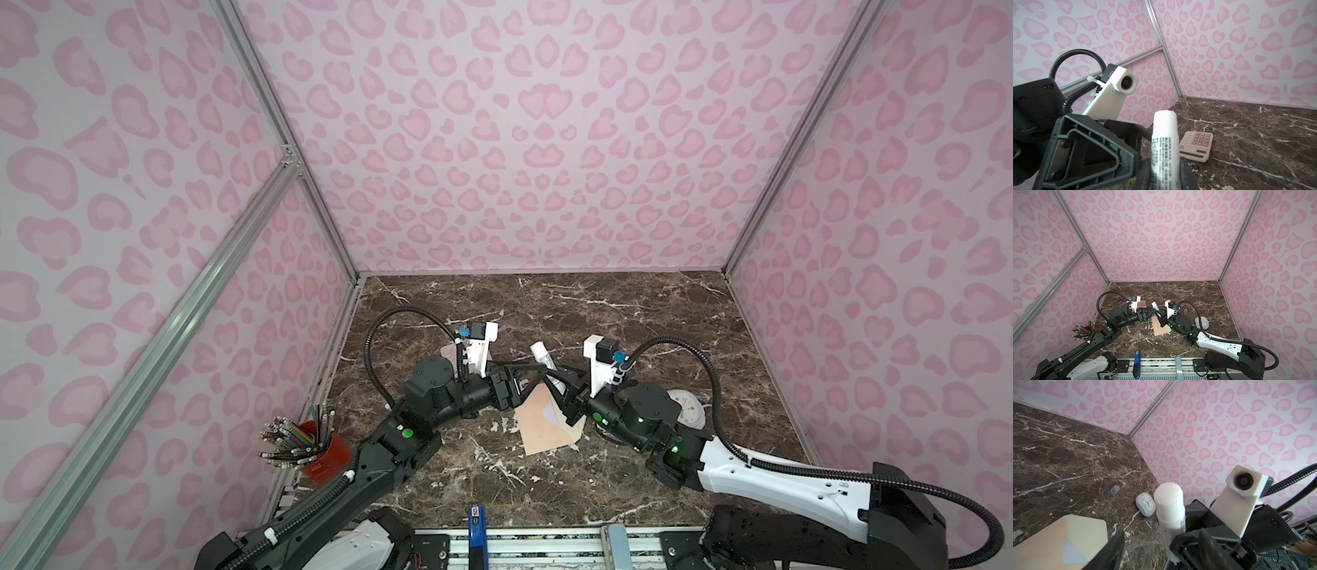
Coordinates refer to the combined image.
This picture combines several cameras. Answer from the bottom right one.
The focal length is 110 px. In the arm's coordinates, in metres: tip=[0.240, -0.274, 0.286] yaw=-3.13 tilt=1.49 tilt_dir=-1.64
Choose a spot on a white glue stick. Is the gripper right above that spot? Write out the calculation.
White glue stick: pixel (1169, 505)
Going straight down, the gripper lands at: (1160, 536)
Gap right in the image ~ -0.019 m (as if seen from straight overhead; perspective puts the point's pixel right of the landing spot)
Gap up in the image ~ 0.004 m
Image right, in the arm's axes = (cos(yaw), sin(yaw)) = (cos(-3.13), sin(-3.13)) = (-1.000, -0.012)
Image up, in the arm's axes = (-sin(yaw), cos(yaw)) = (0.012, -1.000)
Move = gap right * image right + gap up * image up = -0.019 * (-1.000, -0.012) + 0.004 * (0.012, -1.000) = (0.019, -0.004) m
Goal = tip + move = (0.240, -0.274) + (0.019, -0.004) = (0.259, -0.278) m
Length of the move = sqrt(0.019**2 + (-0.004)**2) = 0.019 m
Lined up (within 0.02 m)? 0.019 < 0.02, so yes
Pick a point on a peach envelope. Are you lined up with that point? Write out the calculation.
Peach envelope: pixel (1042, 544)
Going straight down, the gripper lands at: (1160, 536)
Gap right in the image ~ -0.066 m
Gap up in the image ~ 0.060 m (as if seen from straight overhead; perspective puts the point's pixel below the landing spot)
Image right, in the arm's axes = (cos(yaw), sin(yaw)) = (cos(-3.13), sin(-3.13)) = (-1.000, -0.012)
Image up, in the arm's axes = (-sin(yaw), cos(yaw)) = (0.012, -1.000)
Move = gap right * image right + gap up * image up = -0.066 * (-1.000, -0.012) + 0.060 * (0.012, -1.000) = (0.067, -0.059) m
Goal = tip + move = (0.240, -0.274) + (0.067, -0.059) = (0.307, -0.333) m
Length of the move = sqrt(0.067**2 + (-0.059)**2) = 0.089 m
Lined up (within 0.02 m)? 0.089 >= 0.02, so no
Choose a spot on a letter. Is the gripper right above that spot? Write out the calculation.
Letter: pixel (1072, 554)
Going straight down, the gripper lands at: (1160, 536)
Gap right in the image ~ -0.005 m
Gap up in the image ~ 0.060 m (as if seen from straight overhead; perspective puts the point's pixel below the landing spot)
Image right, in the arm's axes = (cos(yaw), sin(yaw)) = (cos(-3.13), sin(-3.13)) = (-1.000, -0.012)
Image up, in the arm's axes = (-sin(yaw), cos(yaw)) = (0.012, -1.000)
Move = gap right * image right + gap up * image up = -0.005 * (-1.000, -0.012) + 0.060 * (0.012, -1.000) = (0.006, -0.060) m
Goal = tip + move = (0.240, -0.274) + (0.006, -0.060) = (0.246, -0.334) m
Length of the move = sqrt(0.006**2 + (-0.060)**2) = 0.060 m
Lined up (within 0.02 m)? 0.060 >= 0.02, so no
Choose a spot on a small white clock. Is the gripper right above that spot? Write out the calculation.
Small white clock: pixel (1145, 504)
Going straight down, the gripper lands at: (1160, 536)
Gap right in the image ~ 0.150 m (as if seen from straight overhead; perspective puts the point's pixel left of the landing spot)
Gap up in the image ~ 0.275 m
Image right, in the arm's axes = (cos(yaw), sin(yaw)) = (cos(-3.13), sin(-3.13)) = (-1.000, -0.012)
Image up, in the arm's axes = (-sin(yaw), cos(yaw)) = (0.012, -1.000)
Move = gap right * image right + gap up * image up = 0.150 * (-1.000, -0.012) + 0.275 * (0.012, -1.000) = (-0.147, -0.277) m
Goal = tip + move = (0.240, -0.274) + (-0.147, -0.277) = (0.093, -0.551) m
Length of the move = sqrt((-0.147)**2 + (-0.277)**2) = 0.314 m
Lined up (within 0.02 m)? 0.314 >= 0.02, so no
